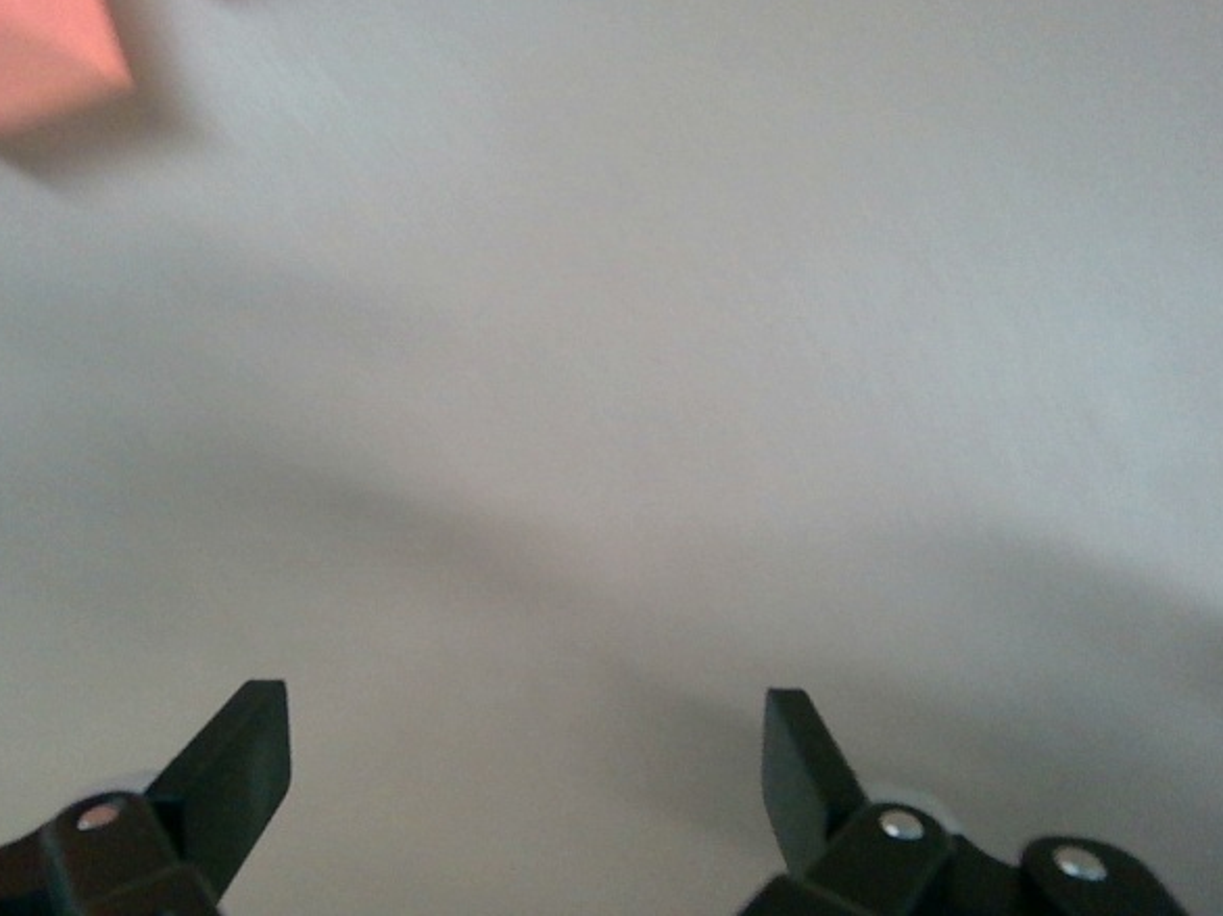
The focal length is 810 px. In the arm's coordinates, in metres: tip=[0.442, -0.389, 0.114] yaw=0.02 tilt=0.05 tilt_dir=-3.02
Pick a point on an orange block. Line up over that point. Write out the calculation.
Orange block: at (9, 30)
Where the gripper would land: (565, 569)
Offset right in the picture ≈ -0.148 m
Offset up in the picture ≈ 0.169 m
Picture right, in the arm's axes = (cos(yaw), sin(yaw)) = (cos(0.02), sin(0.02)) = (1.000, 0.020)
Picture up, in the arm's axes = (-sin(yaw), cos(yaw)) = (-0.020, 1.000)
Move = offset right × picture right + offset up × picture up = -0.148 × (1.000, 0.020) + 0.169 × (-0.020, 1.000) = (-0.151, 0.166) m
Target = tip + move = (0.442, -0.389) + (-0.151, 0.166) = (0.291, -0.223) m
Distance to move = √((-0.151)² + 0.166²) = 0.224 m
Lined up already (within 0.02 m)? 0.224 ≥ 0.02, so no
